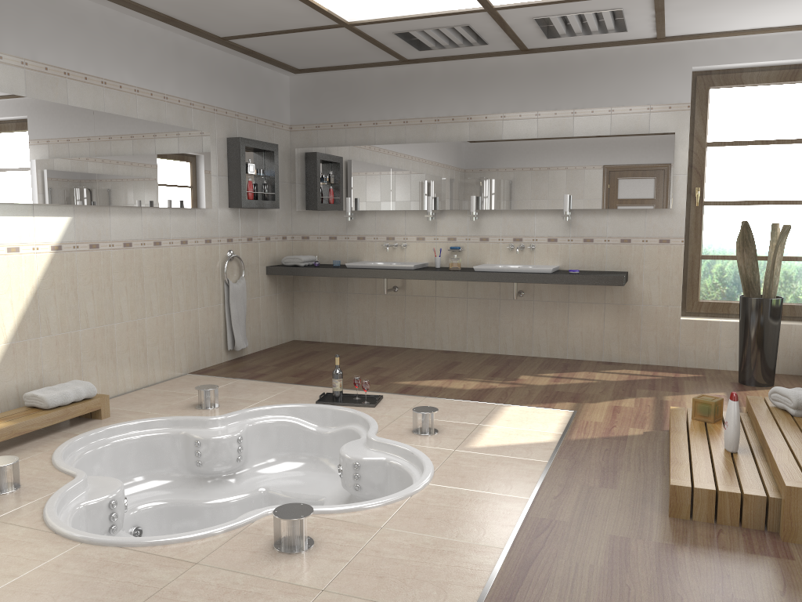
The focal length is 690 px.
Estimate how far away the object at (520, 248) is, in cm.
603.4
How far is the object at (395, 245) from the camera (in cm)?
646.3
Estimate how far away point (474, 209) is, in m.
6.061
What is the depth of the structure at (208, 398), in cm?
451.5
